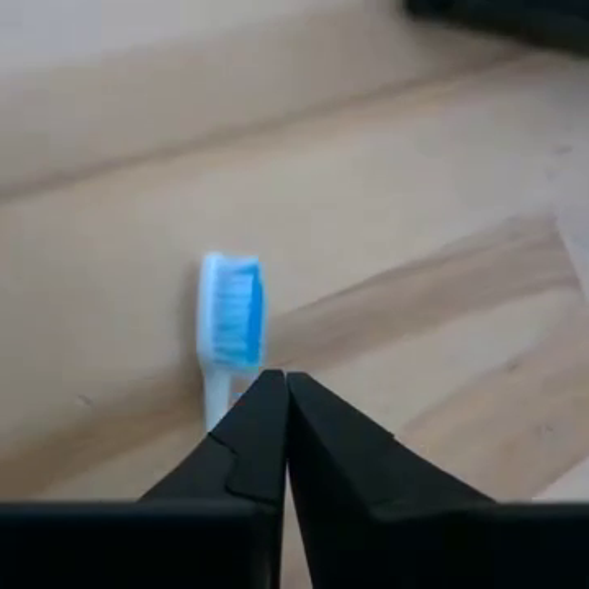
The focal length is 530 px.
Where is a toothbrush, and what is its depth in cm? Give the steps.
Pixel: (229, 332)
Edge pixels: (197, 341), (264, 341)
Size in the image = 264 - 197 = 67 px
Actual size ≈ 1.8 cm
Distance from the camera = focal length · actual size / size in the image = 530 · 1.8 / 67 = 14.2 cm
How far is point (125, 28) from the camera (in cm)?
14.7
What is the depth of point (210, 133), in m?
0.15
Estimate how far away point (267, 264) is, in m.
0.15
